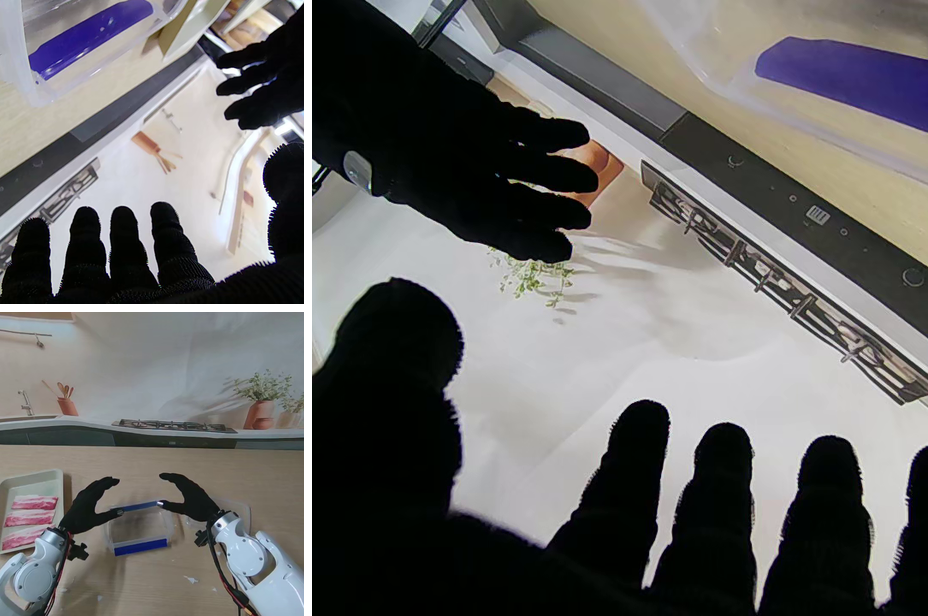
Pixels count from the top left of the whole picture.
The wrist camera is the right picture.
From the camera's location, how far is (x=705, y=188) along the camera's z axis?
0.621m

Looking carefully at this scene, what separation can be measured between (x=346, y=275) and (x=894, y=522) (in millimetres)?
984

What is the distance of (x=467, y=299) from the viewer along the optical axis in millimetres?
794

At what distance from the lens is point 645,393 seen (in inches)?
23.84

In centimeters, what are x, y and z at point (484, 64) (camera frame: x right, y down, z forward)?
(-28.5, -51.7, 101.8)

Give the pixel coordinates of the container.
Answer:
(919,94)

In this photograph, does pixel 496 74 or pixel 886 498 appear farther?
pixel 496 74

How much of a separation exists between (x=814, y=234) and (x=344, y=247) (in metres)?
0.898

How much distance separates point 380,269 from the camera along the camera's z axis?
2.991 ft

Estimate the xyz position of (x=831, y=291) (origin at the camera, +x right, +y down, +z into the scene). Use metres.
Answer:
(0.240, -0.019, 0.510)

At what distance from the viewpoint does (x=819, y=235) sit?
1.744 ft

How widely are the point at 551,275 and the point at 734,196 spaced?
0.304m

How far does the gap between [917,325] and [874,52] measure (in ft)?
1.133

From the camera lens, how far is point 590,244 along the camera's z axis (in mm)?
727

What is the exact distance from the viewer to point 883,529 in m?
0.445

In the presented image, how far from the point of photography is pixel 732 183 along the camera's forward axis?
0.604m
